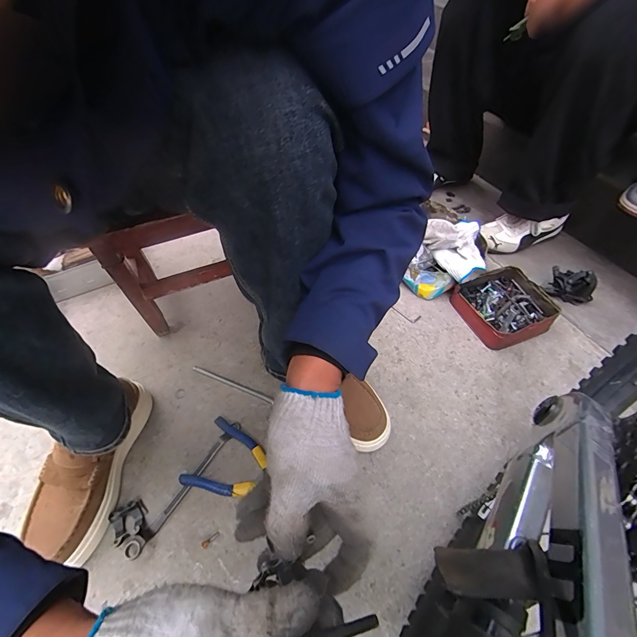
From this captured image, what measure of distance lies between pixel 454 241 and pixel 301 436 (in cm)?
60.7

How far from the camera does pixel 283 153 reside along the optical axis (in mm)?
222

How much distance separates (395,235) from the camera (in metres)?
0.323

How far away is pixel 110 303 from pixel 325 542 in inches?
27.81

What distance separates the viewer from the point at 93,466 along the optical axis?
1.532ft

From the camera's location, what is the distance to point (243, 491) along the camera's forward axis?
493mm

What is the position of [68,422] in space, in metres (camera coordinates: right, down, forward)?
(-0.260, 0.109, 0.344)

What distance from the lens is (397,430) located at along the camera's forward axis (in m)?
0.563

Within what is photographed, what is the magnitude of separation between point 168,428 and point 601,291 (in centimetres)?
96.0

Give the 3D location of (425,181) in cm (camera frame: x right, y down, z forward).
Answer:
(10.7, -13.6, 32.7)

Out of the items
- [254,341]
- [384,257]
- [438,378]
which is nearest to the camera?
[384,257]

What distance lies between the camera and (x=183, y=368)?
64.9 cm

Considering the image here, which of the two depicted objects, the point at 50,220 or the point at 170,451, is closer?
the point at 50,220

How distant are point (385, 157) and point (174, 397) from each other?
0.549 meters

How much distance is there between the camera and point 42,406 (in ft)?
1.009

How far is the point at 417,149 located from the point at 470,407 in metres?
0.471

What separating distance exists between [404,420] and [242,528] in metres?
0.367

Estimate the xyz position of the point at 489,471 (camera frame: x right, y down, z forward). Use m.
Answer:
(0.268, 0.239, 0.515)

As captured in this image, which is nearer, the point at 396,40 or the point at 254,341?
the point at 396,40

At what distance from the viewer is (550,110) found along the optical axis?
66.2cm

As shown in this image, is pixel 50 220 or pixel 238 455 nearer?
pixel 50 220

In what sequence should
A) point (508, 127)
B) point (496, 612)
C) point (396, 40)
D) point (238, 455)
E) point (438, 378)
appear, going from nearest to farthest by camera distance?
point (496, 612) → point (396, 40) → point (238, 455) → point (438, 378) → point (508, 127)

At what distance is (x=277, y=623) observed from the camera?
196 mm
